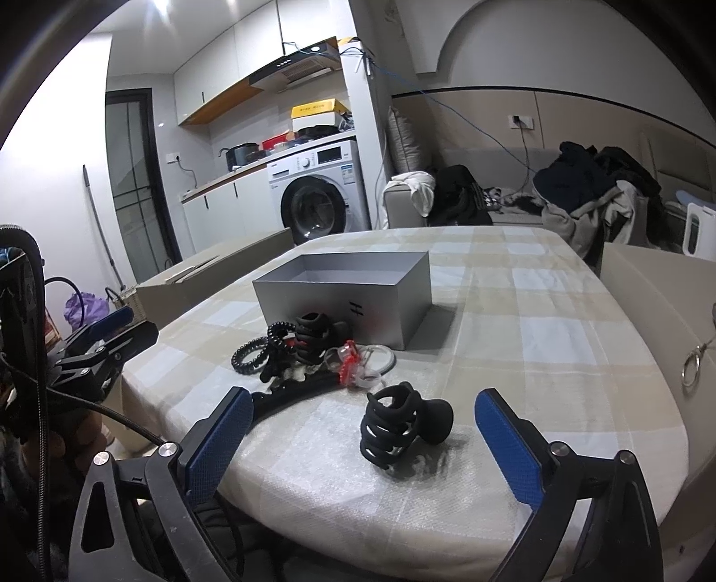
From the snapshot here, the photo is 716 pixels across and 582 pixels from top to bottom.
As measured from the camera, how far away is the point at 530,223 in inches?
40.78

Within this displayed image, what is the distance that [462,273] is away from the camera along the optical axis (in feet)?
1.286

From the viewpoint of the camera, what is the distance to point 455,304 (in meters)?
0.315

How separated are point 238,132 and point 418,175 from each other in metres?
2.001

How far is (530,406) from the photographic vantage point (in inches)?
6.43

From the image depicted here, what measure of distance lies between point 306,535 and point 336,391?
4.74 inches

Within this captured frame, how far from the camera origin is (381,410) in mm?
137

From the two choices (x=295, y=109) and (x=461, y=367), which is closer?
(x=461, y=367)

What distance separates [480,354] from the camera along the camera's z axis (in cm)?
22.6

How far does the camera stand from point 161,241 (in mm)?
1924

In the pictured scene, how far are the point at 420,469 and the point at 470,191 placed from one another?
1412 millimetres

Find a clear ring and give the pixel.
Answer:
(368,380)

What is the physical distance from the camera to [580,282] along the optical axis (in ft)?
0.990

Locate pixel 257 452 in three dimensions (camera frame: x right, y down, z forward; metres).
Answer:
(-0.076, 0.100, 0.167)

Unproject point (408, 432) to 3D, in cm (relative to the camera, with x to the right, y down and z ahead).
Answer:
(2.4, 6.7, 14.0)

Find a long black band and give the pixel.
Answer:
(291, 393)

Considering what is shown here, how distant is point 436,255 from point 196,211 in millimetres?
2376

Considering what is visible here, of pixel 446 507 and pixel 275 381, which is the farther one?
pixel 275 381

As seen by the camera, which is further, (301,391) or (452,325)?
(452,325)
